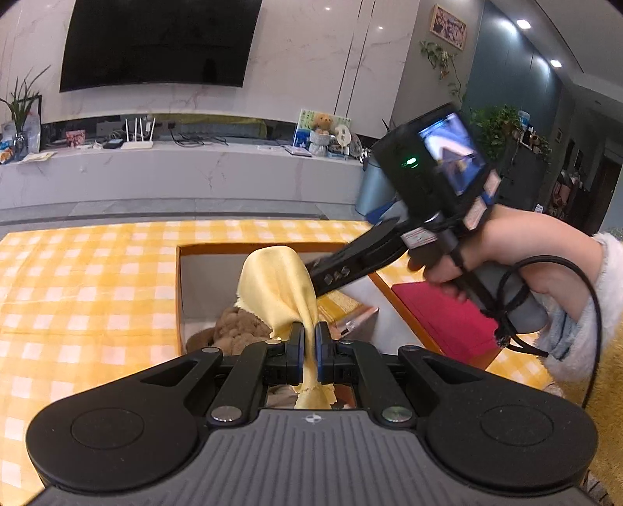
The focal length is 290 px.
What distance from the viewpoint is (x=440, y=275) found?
0.656ft

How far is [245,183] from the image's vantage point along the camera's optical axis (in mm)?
1648

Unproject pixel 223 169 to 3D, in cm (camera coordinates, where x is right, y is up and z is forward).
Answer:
(-51.0, 51.4, 155.1)

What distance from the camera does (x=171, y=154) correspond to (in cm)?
138.5

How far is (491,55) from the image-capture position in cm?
186.9

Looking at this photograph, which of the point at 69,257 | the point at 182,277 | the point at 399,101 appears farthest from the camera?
the point at 399,101

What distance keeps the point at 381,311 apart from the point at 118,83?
1.774 meters

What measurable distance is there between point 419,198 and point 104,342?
35.0 centimetres

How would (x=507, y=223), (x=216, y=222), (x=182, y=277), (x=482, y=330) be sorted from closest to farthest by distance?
(x=507, y=223), (x=482, y=330), (x=182, y=277), (x=216, y=222)

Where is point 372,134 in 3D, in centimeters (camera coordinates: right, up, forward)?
(43.9, 94.1, 201.1)

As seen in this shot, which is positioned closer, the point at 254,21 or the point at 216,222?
the point at 216,222

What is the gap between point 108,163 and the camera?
4.110 ft

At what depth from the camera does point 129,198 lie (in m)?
1.412

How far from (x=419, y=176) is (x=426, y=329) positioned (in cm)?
14.7

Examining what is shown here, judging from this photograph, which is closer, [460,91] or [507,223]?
[507,223]

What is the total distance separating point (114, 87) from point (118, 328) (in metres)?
1.702

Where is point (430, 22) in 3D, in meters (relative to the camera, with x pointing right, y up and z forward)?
(0.930, 1.877, 1.587)

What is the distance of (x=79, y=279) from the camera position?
1.092ft

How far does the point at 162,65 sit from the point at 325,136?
1110 millimetres

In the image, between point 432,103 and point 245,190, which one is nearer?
point 245,190

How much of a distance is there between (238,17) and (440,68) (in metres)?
1.627

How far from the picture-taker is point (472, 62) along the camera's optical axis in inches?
73.74

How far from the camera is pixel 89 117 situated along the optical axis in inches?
48.03
